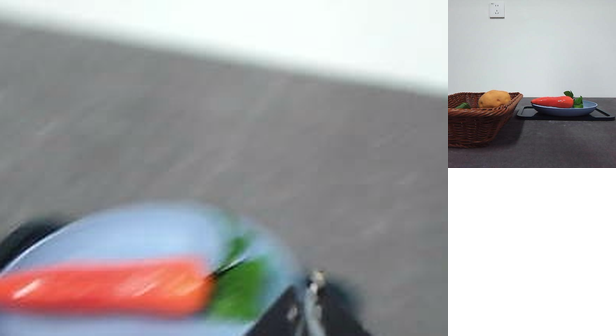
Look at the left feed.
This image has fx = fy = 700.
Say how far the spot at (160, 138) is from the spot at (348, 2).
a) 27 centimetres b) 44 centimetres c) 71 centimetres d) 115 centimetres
a
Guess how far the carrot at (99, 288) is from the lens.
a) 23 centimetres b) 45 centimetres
b
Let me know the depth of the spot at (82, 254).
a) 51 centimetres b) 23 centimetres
a
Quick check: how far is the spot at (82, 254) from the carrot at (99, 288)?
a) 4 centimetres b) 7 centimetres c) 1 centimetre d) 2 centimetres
b
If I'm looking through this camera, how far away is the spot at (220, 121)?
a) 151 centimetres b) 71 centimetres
b
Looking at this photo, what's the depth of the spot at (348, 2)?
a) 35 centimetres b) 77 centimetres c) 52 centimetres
b
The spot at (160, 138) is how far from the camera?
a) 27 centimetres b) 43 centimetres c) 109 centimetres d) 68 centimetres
d
